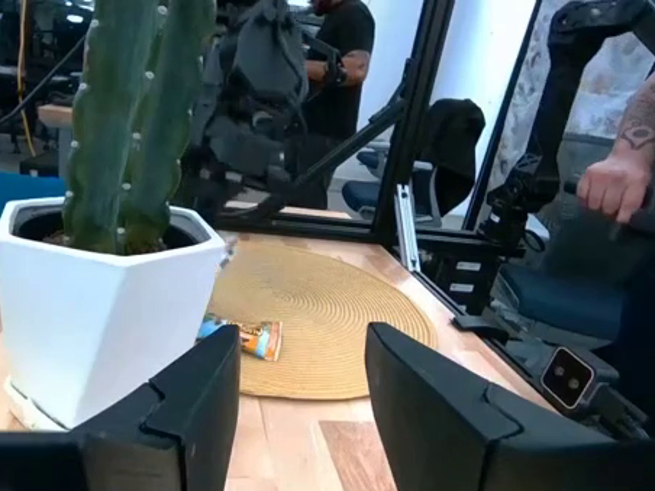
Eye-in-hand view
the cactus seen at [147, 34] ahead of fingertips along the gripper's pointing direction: 6.8 inches
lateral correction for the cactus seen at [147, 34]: Left
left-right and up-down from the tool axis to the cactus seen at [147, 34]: Left: 2.8 inches, then up: 3.4 inches
